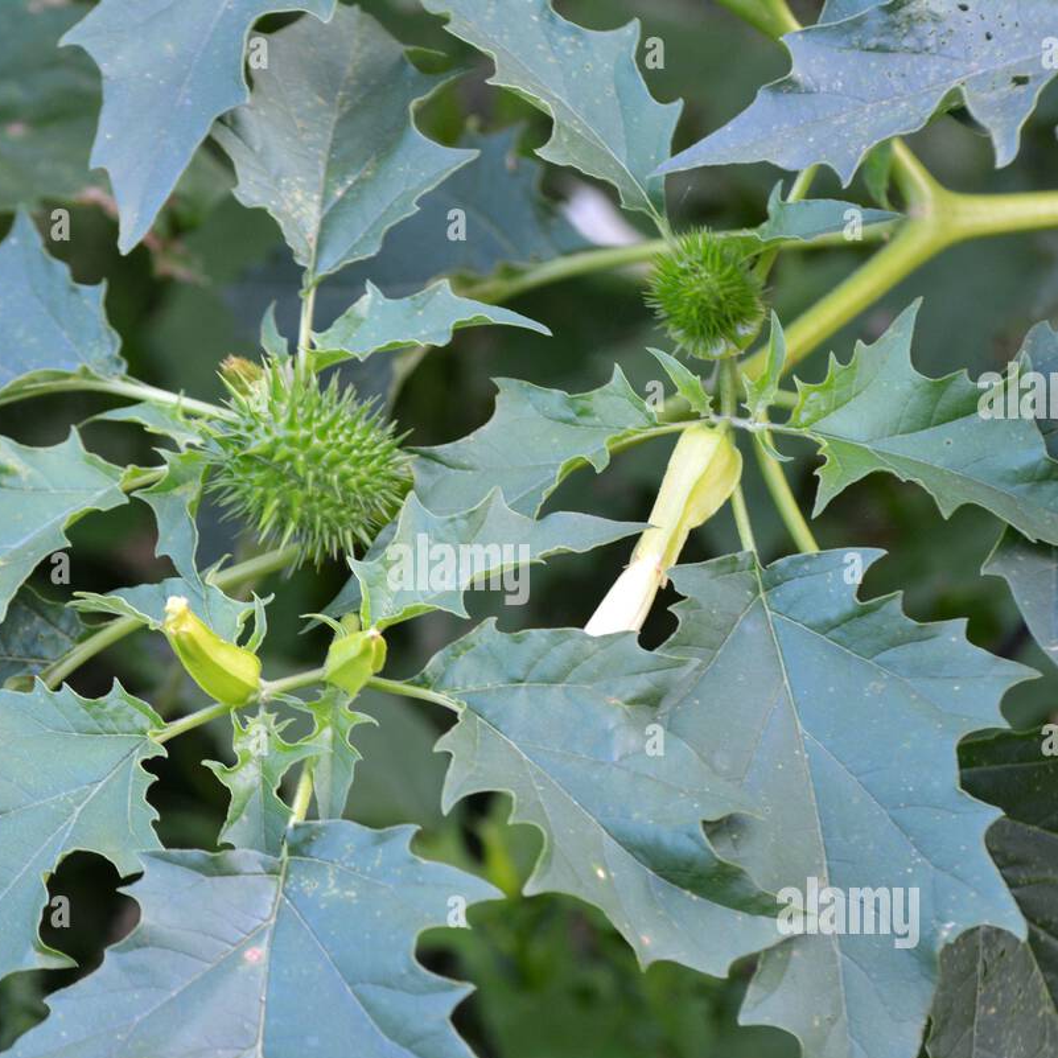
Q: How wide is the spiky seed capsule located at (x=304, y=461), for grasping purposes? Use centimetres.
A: Approximately 3.4 cm.
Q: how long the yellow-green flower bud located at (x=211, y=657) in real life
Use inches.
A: Approximately 1.0 in.
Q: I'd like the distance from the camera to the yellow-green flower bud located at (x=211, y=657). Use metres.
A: Approximately 0.454 m.
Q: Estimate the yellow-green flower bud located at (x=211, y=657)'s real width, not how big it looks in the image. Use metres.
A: Approximately 0.009 m.
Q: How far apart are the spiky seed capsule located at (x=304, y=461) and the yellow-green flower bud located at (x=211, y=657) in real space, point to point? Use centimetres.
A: Approximately 4.9 cm.
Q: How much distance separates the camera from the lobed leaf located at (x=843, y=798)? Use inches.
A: Approximately 17.9 in.
